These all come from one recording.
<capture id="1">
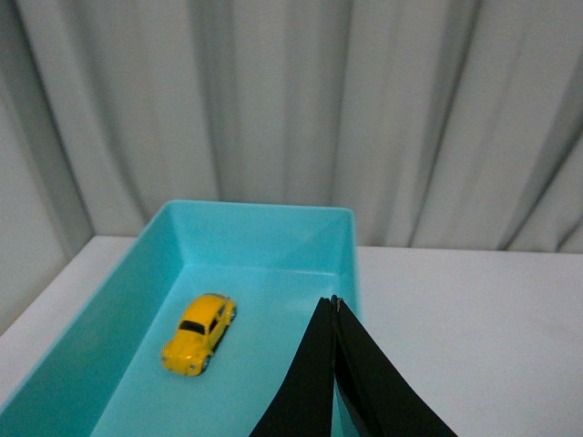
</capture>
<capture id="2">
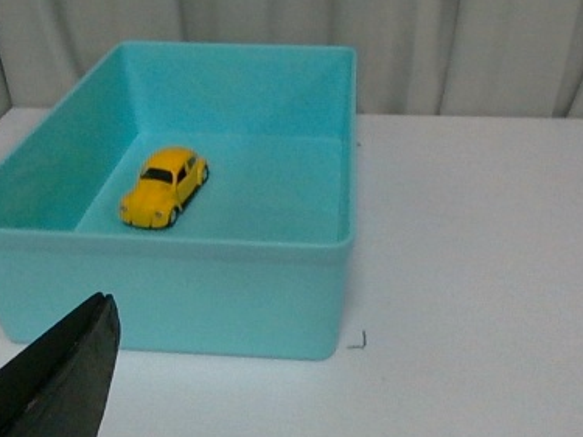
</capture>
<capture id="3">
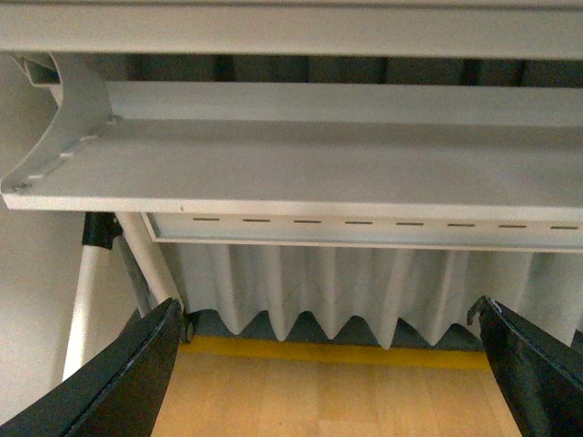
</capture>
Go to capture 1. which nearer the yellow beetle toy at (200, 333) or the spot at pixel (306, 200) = the yellow beetle toy at (200, 333)
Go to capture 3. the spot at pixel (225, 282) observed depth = 0.75 m
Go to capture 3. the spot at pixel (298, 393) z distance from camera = 0.74 m
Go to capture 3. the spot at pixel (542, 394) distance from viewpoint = 0.08 m
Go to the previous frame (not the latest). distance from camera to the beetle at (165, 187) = 0.51 m
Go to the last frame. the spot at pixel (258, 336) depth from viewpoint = 0.86 m
